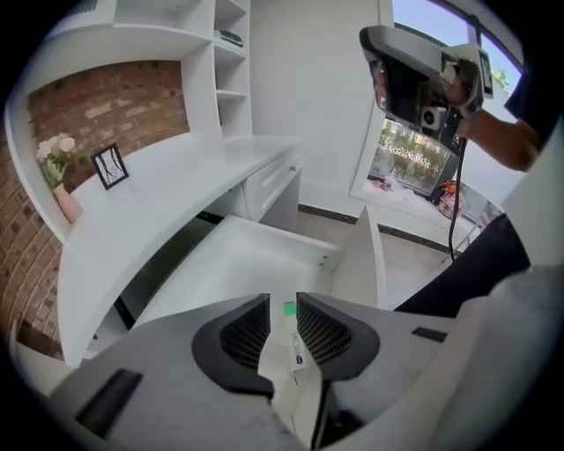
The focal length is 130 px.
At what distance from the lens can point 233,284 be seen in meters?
0.279

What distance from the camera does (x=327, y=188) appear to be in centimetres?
105.6

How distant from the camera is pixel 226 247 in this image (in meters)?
0.308

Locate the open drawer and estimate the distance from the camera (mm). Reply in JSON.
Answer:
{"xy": [256, 255], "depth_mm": 326}

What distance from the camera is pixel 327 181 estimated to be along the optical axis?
1.017 m

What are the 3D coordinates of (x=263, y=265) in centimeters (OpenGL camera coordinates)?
(-4.9, -10.0, -31.4)

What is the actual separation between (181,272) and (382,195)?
1238mm

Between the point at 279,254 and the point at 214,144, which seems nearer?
the point at 279,254

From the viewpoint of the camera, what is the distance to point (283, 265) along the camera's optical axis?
31.7 cm

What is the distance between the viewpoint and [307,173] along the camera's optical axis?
102.7cm

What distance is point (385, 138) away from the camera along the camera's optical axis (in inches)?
28.87

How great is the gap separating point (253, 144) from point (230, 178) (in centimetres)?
33.4

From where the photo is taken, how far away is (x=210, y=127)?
21.23 inches

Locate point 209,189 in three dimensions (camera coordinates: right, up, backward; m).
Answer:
(-0.114, 0.053, -0.184)

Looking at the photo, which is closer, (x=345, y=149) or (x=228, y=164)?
(x=228, y=164)

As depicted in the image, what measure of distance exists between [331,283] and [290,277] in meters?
0.101

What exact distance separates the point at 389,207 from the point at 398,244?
0.384m

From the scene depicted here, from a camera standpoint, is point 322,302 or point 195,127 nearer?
point 322,302
